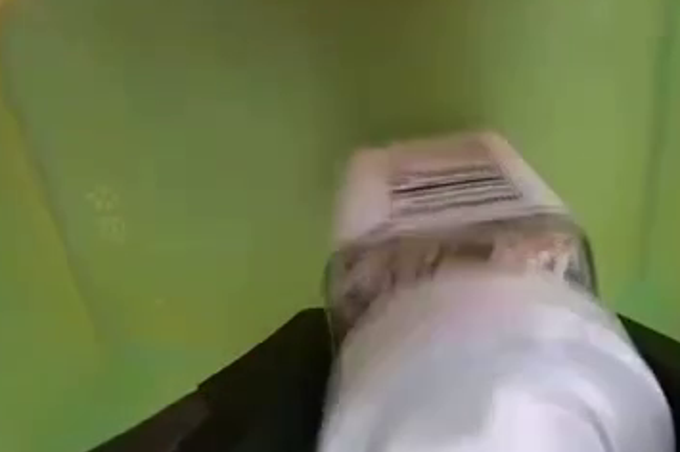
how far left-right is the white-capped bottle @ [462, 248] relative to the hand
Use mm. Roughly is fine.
Left by 2 millimetres.
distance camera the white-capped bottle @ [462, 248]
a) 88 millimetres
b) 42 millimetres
a) 88 millimetres
